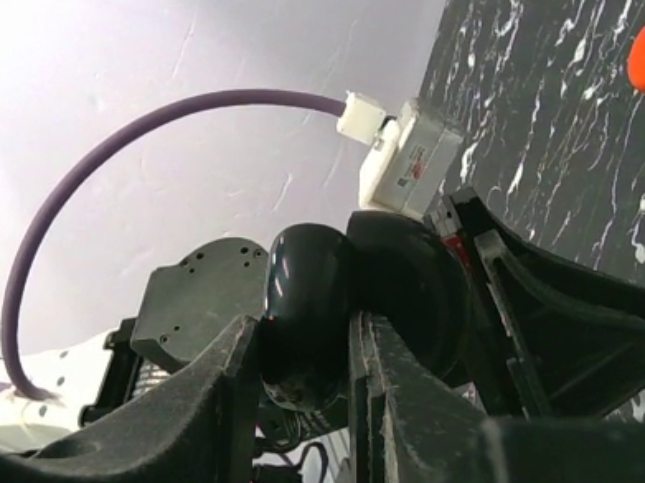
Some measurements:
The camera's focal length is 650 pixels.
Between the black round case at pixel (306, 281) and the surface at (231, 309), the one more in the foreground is the black round case at pixel (306, 281).
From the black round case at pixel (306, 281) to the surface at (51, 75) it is 824 mm.
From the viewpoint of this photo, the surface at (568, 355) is 281 mm away.
